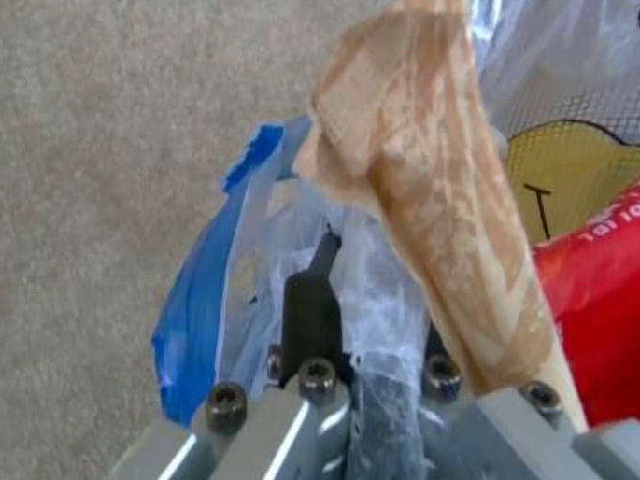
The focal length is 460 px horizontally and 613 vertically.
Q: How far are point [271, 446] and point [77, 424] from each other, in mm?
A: 336 mm
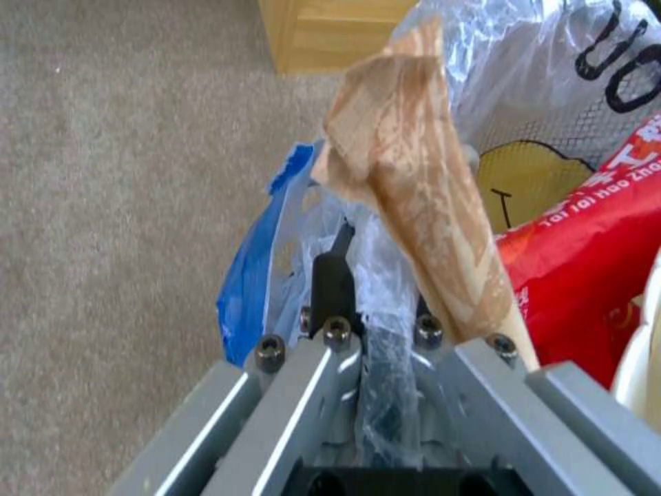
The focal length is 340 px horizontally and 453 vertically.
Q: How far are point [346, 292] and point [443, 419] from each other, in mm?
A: 41 mm
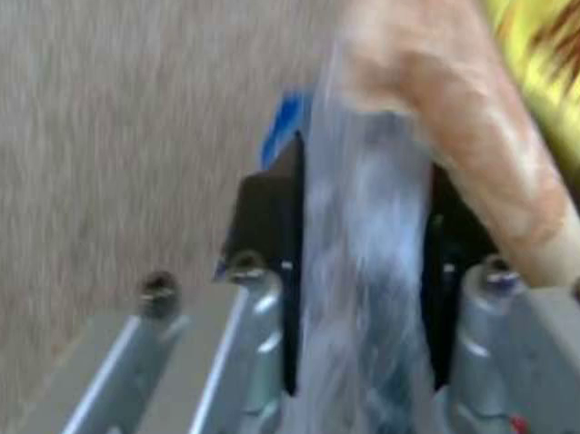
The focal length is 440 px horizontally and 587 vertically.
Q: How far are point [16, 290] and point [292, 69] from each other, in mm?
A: 239 mm
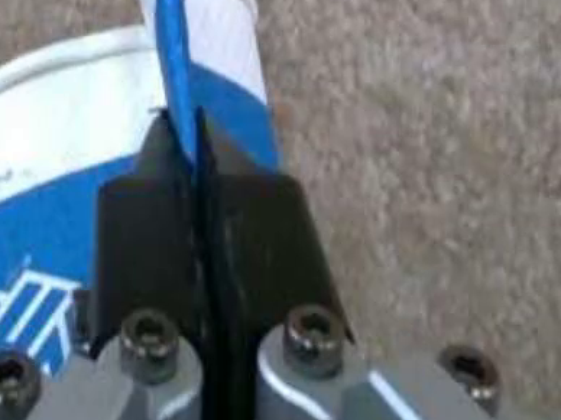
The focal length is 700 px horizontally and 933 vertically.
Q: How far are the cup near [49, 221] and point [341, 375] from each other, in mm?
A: 86 mm
